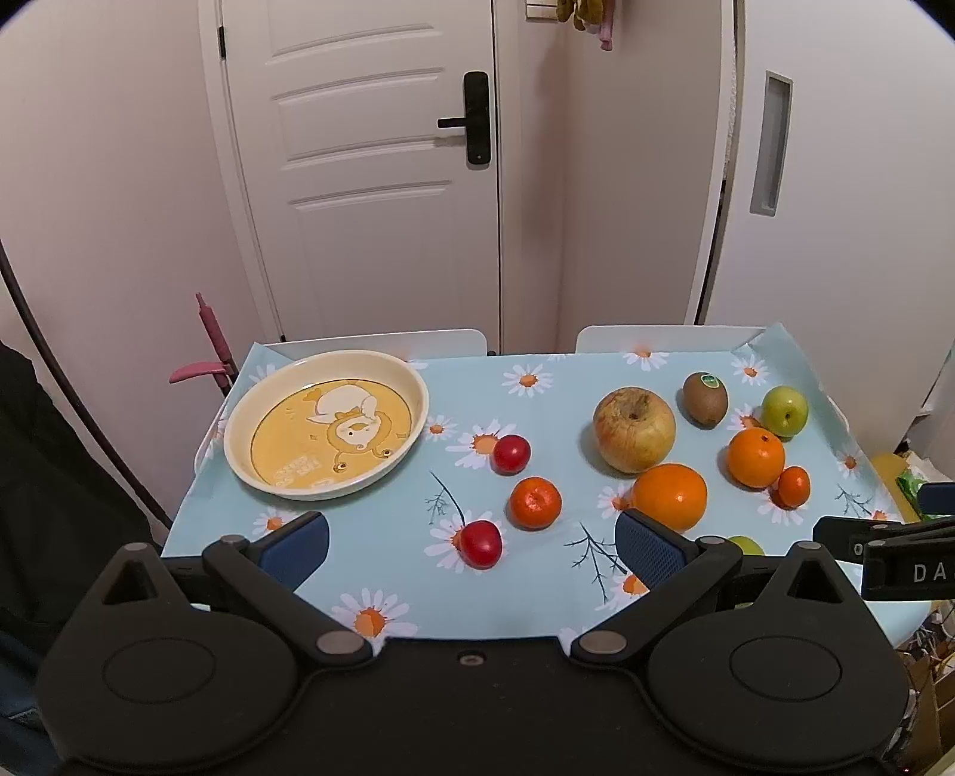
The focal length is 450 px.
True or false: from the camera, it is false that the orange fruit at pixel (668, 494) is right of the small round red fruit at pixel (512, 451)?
false

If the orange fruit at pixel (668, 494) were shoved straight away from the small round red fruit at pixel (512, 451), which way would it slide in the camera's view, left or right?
right

